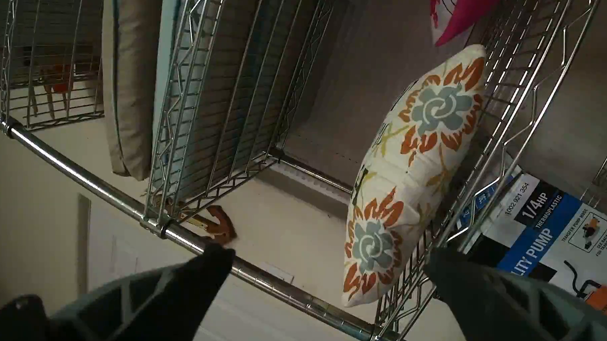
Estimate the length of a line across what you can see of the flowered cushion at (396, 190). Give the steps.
Physical size ≈ 31.1 cm
Edges: (342, 296), (471, 45)
Size in the image = √((471 - 342)² + (296 - 45)²) = 282 px
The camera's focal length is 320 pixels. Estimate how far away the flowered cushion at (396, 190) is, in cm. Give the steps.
Distance = focal length × physical size / size in the image = 320 × 31.1 / 282 = 35.3 cm
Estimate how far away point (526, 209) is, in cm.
35.3
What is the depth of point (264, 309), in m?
1.129
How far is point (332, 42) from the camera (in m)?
0.873
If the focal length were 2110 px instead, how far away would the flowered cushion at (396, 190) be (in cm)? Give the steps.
Distance = focal length × physical size / size in the image = 2110 × 31.1 / 282 = 232.7 cm
